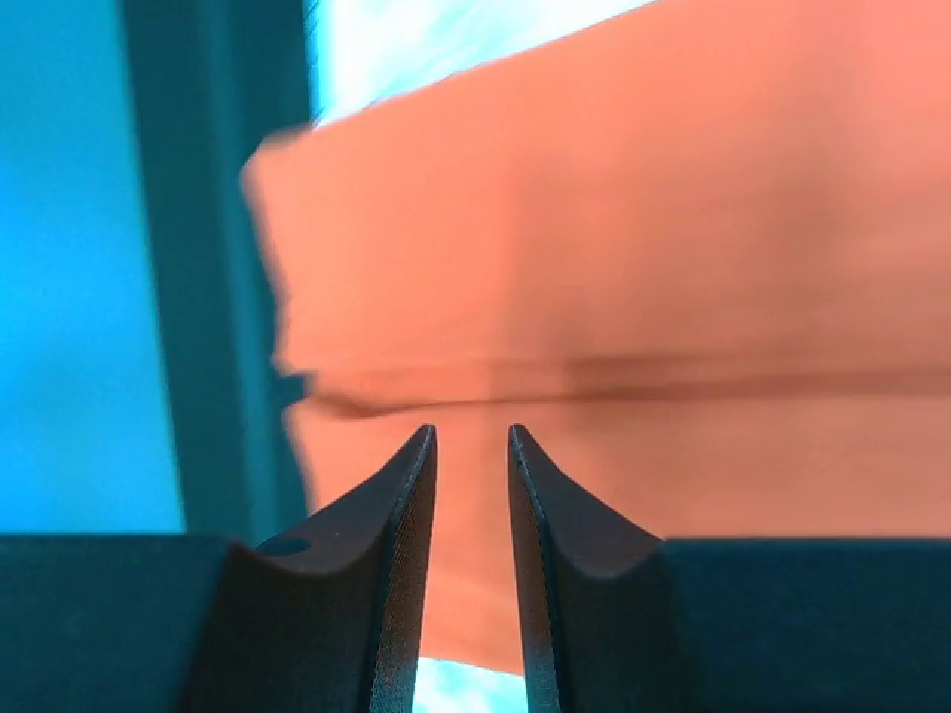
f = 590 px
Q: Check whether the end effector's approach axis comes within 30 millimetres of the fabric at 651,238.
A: No
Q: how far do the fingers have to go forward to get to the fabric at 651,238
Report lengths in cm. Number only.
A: 6.4
